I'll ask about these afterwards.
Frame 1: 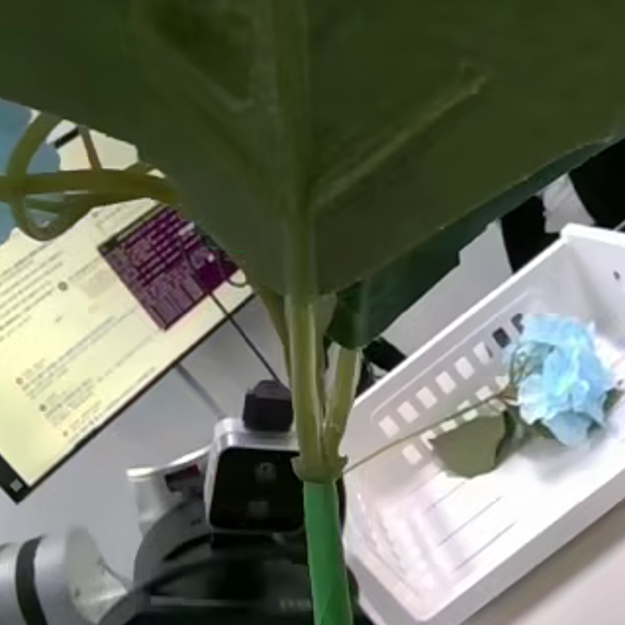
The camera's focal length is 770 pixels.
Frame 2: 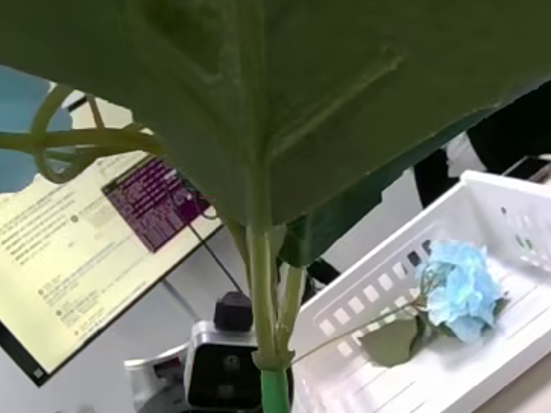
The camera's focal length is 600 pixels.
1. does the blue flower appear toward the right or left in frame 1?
right
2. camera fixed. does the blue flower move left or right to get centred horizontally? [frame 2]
left
